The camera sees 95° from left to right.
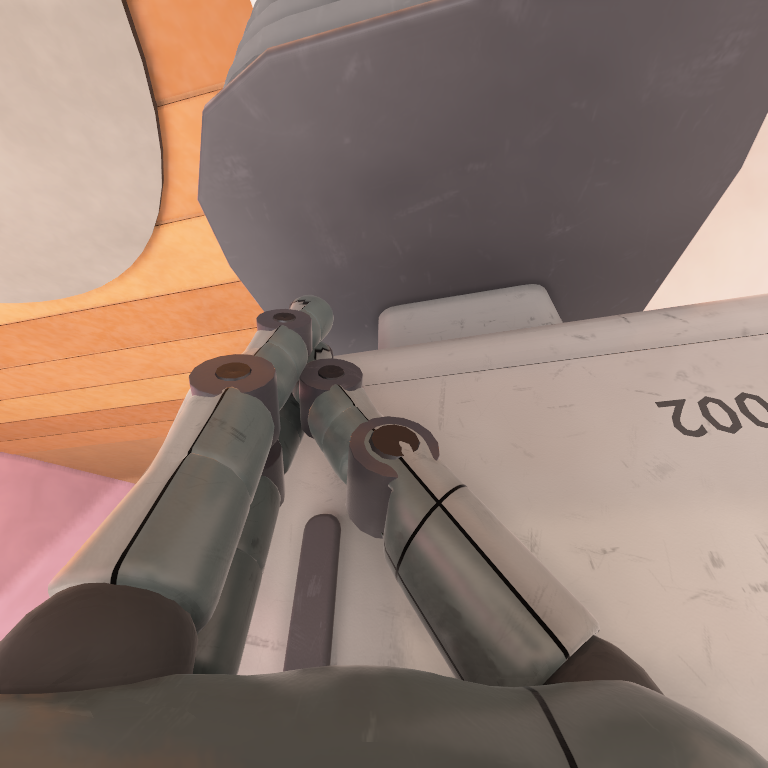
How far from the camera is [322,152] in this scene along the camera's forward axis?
18.4 cm

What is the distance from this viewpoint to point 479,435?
0.461ft

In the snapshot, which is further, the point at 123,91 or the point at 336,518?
the point at 123,91

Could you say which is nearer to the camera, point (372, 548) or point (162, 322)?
point (372, 548)

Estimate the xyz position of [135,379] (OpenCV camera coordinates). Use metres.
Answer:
(-1.442, -0.026, 2.038)

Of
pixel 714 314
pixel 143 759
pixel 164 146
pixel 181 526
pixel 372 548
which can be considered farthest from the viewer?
pixel 164 146

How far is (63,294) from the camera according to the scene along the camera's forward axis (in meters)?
1.381

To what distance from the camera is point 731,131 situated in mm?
182

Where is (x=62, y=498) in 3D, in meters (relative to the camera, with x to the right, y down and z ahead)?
(-3.171, 1.129, 3.465)

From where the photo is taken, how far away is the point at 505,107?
16.9 centimetres

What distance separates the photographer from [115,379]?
6.655ft

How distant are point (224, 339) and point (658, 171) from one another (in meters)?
1.799

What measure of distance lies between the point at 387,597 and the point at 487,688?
0.082 m

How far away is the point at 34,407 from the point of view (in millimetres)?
2304

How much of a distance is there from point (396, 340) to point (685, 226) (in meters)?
0.206

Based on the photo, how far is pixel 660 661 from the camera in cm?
8.9

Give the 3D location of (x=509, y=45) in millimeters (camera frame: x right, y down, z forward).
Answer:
(53, -144, 149)

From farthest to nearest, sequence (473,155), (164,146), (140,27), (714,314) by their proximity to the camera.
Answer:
(164,146)
(140,27)
(473,155)
(714,314)

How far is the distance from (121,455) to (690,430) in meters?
4.126

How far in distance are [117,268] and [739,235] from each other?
193.6cm

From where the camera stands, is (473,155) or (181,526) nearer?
(181,526)

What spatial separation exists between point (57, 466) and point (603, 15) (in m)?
4.777

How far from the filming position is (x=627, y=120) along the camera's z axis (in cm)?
17.6
